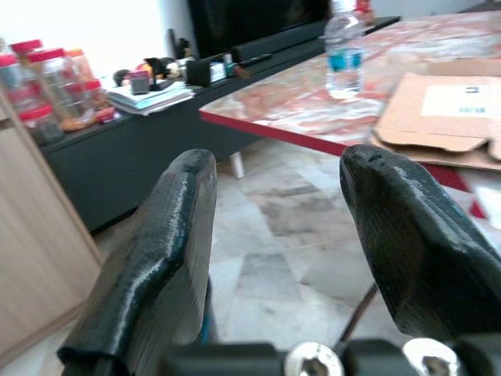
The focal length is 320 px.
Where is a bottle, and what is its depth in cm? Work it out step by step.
Position in the image: (345, 27)
Edge pixels: (326, 49), (361, 49)
Apparent size = 361 - 326 = 35 px
Actual size ≈ 4.9 cm
Depth = focal length * actual size / apparent size = 320 * 4.9 / 35 = 44.8 cm
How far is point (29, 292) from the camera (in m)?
0.916
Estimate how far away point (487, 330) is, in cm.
6.1
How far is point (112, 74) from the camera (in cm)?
135.4
